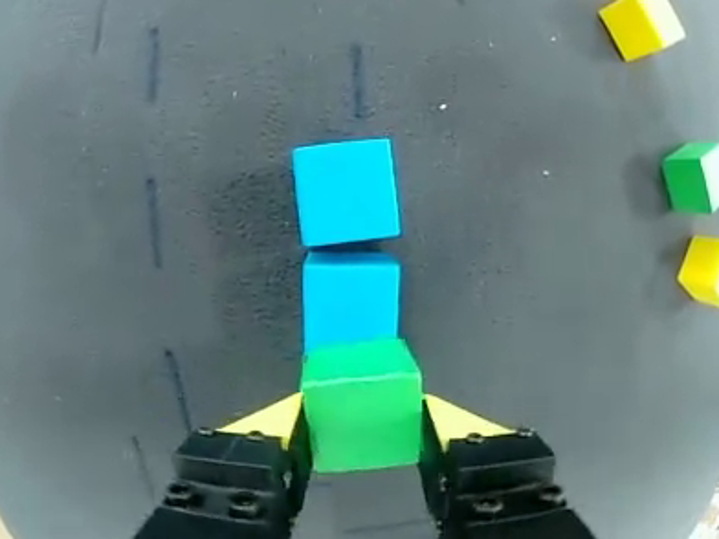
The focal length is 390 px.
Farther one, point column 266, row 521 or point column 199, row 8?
Point column 199, row 8
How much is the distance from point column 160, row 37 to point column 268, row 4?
47 mm
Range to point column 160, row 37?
123 mm
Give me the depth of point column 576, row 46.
140 mm
